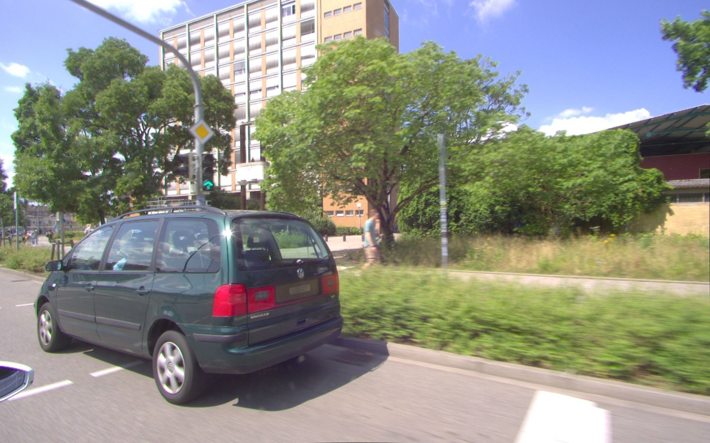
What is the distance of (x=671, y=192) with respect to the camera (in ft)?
60.4

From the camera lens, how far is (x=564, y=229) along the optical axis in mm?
15803

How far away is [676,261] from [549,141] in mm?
7180

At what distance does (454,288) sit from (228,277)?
3.47 meters

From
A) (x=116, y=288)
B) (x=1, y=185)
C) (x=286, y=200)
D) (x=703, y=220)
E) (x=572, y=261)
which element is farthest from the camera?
(x=1, y=185)

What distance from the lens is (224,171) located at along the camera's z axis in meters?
44.9

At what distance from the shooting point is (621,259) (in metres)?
9.50

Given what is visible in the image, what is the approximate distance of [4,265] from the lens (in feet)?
52.9

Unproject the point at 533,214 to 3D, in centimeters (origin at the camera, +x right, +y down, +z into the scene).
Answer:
(892, -67, 1817)

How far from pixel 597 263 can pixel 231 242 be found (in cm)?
938

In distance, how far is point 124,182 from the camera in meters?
33.6

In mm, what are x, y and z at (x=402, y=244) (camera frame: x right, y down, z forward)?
(1961, 657, 15287)

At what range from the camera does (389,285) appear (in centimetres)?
548

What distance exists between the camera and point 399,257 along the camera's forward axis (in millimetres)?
13322

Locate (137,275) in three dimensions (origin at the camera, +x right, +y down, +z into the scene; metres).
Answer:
(-2.14, 0.44, 3.56)

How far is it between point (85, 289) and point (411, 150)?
15.6 meters

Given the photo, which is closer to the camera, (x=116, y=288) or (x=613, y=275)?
(x=116, y=288)

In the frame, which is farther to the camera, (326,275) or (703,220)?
(703,220)

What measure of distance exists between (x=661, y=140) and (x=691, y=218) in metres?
29.3

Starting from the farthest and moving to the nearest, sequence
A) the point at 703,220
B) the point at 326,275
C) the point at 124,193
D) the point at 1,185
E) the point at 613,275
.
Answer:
the point at 124,193
the point at 1,185
the point at 703,220
the point at 613,275
the point at 326,275

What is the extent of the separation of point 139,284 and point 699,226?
78.8 feet

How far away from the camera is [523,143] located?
11637 mm

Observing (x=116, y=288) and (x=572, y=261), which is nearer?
(x=116, y=288)
